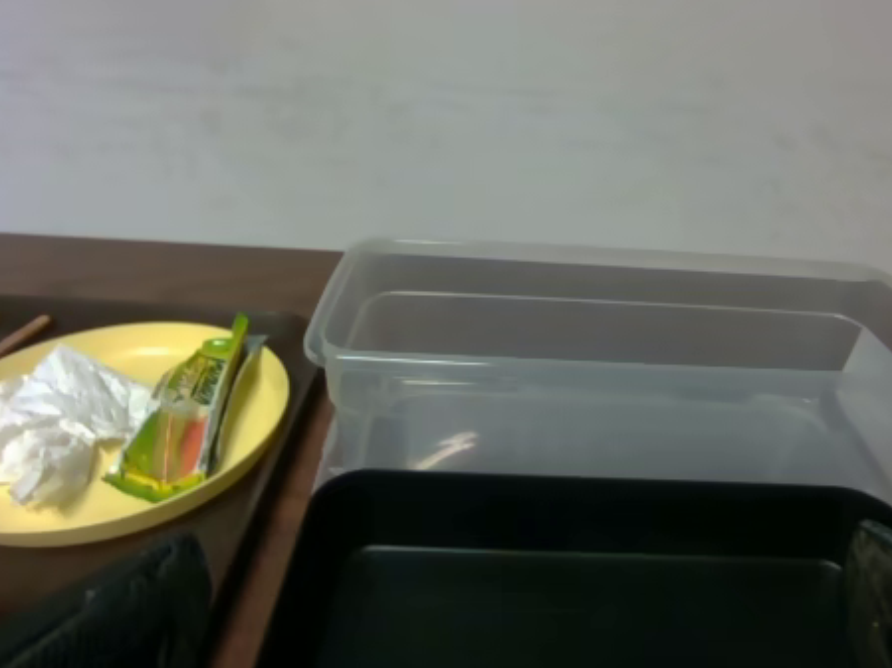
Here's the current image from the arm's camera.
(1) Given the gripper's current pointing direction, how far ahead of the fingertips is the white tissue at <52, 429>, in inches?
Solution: 8.0 in.
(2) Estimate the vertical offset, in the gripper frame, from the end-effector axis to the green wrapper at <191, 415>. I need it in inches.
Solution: 4.2 in down.
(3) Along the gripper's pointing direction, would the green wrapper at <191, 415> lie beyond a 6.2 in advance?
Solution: Yes.
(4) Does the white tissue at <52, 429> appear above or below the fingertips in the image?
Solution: Above.
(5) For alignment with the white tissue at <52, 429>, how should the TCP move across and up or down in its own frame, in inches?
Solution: 9.2 in left; 3.9 in down.
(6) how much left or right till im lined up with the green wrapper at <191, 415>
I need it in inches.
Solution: 6.9 in left.
